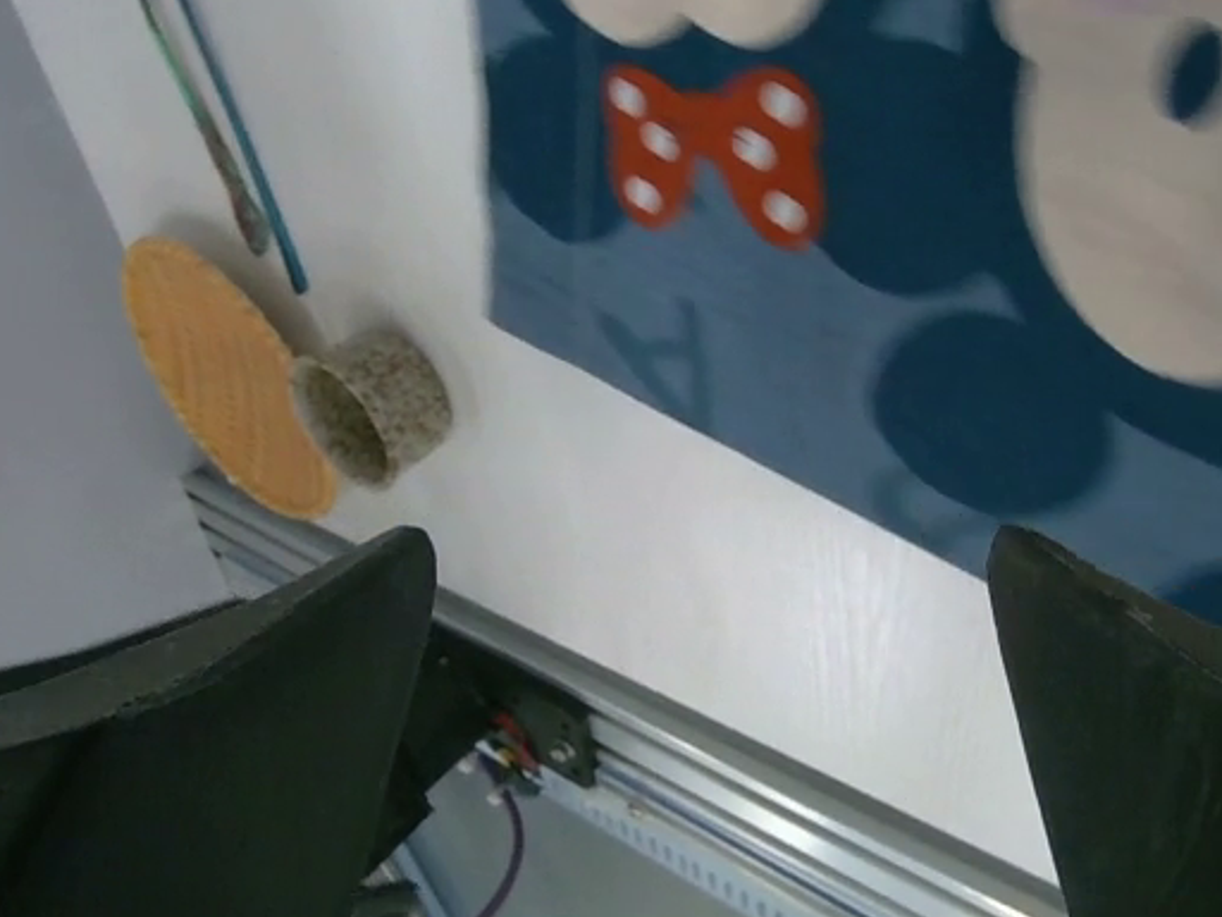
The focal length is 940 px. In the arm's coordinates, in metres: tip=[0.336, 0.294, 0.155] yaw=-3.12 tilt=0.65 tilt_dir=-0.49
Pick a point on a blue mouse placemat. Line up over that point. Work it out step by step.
Blue mouse placemat: pixel (996, 173)
Going straight down, the gripper lands at: (999, 252)
Offset right in the image ≈ -0.005 m
Offset up in the image ≈ 0.021 m
Image right, in the arm's axes = (cos(yaw), sin(yaw)) = (cos(-3.12), sin(-3.12)) = (-1.000, -0.022)
Image up, in the arm's axes = (-sin(yaw), cos(yaw)) = (0.022, -1.000)
Move = offset right · image right + offset up · image up = -0.005 · (-1.000, -0.022) + 0.021 · (0.022, -1.000) = (0.005, -0.021) m
Target = tip + move = (0.336, 0.294) + (0.005, -0.021) = (0.341, 0.273) m
Length of the move = √(0.005² + (-0.021)²) = 0.022 m
Lined up before moving (within 0.02 m)? 0.022 ≥ 0.02, so no
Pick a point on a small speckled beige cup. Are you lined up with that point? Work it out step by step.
Small speckled beige cup: pixel (368, 397)
Going straight down, the gripper lands at: (999, 252)
Offset right in the image ≈ -0.260 m
Offset up in the image ≈ -0.125 m
Image right, in the arm's axes = (cos(yaw), sin(yaw)) = (cos(-3.12), sin(-3.12)) = (-1.000, -0.022)
Image up, in the arm's axes = (-sin(yaw), cos(yaw)) = (0.022, -1.000)
Move = offset right · image right + offset up · image up = -0.260 · (-1.000, -0.022) + (-0.125) · (0.022, -1.000) = (0.257, 0.131) m
Target = tip + move = (0.336, 0.294) + (0.257, 0.131) = (0.593, 0.425) m
Length of the move = √(0.257² + 0.131²) = 0.288 m
Lined up (within 0.02 m)? 0.288 ≥ 0.02, so no
